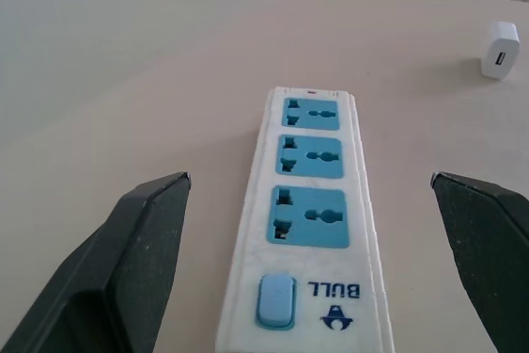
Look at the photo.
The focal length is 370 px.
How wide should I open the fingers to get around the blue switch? 11 mm
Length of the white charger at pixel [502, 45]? 53 mm
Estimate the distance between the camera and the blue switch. 120 mm
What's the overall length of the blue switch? 17 mm
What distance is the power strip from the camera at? 115 mm
